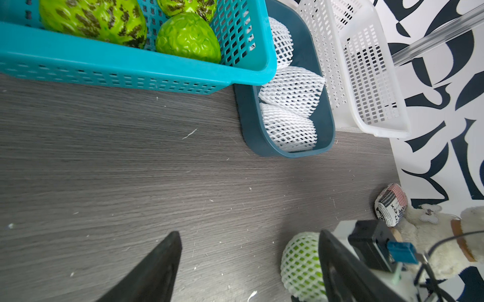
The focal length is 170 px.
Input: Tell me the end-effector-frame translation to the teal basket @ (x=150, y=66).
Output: 0.064 metres to the left / 0.081 metres up / 0.060 metres forward
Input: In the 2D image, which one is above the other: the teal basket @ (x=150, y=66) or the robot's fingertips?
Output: the teal basket @ (x=150, y=66)
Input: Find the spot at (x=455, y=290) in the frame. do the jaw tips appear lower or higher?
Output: higher
